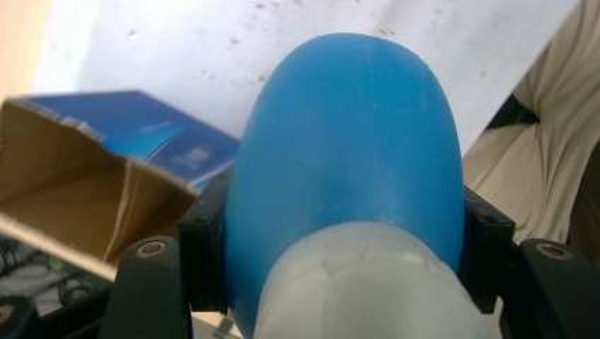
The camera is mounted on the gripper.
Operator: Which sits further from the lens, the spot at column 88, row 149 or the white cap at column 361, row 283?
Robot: the spot at column 88, row 149
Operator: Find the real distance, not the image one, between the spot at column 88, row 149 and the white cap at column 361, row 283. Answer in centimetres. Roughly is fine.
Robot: about 38 cm
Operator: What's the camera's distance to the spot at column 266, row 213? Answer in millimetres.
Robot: about 75 mm
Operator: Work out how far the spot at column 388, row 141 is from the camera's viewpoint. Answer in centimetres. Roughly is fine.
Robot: about 8 cm
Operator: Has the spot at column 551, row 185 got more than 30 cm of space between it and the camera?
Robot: yes
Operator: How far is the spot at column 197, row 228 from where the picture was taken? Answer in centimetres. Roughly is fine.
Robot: about 8 cm
